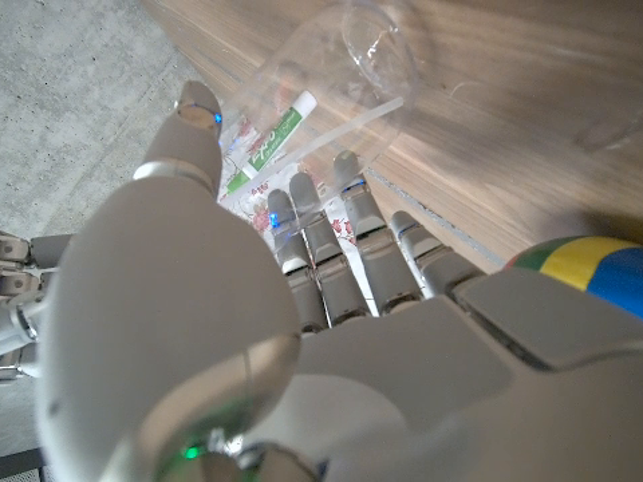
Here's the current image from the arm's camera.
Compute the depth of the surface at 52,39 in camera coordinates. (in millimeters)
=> About 544 mm.
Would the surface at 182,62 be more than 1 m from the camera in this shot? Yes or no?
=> no
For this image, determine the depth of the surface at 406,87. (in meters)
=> Its depth is about 0.145 m.
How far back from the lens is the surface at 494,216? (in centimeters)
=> It's roughly 21.0 cm from the lens.
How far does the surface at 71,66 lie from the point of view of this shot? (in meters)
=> Its depth is about 0.584 m.
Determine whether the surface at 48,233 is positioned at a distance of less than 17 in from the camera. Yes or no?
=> no
